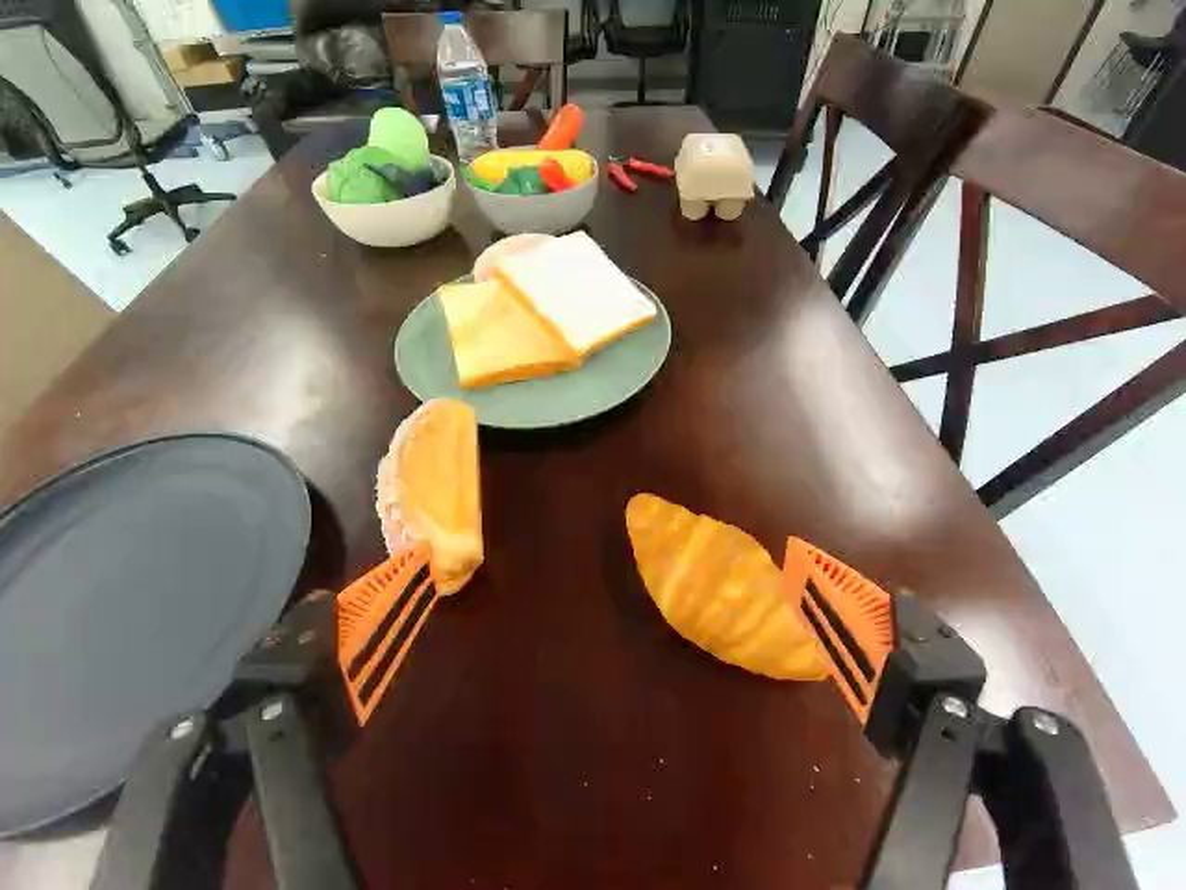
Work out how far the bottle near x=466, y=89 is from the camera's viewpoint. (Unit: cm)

53.8

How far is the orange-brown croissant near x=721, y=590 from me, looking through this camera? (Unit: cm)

23.3

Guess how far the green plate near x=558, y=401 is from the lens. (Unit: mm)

375

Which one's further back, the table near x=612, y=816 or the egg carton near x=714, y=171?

egg carton

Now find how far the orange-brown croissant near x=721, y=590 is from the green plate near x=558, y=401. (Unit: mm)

211

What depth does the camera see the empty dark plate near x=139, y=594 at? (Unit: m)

0.272

